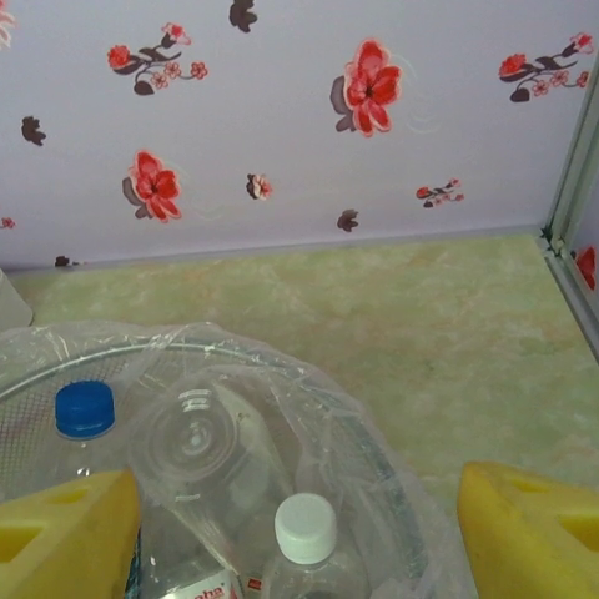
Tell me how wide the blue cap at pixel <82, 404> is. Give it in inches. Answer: 1.2 inches.
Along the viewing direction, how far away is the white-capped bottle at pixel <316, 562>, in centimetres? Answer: 24.5 centimetres.
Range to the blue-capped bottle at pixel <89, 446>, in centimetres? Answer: 26.9 centimetres.
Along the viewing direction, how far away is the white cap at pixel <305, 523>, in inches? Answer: 9.7 inches.
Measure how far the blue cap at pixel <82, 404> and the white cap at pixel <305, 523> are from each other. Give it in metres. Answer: 0.134 metres.
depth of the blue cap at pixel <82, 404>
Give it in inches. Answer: 10.4 inches.
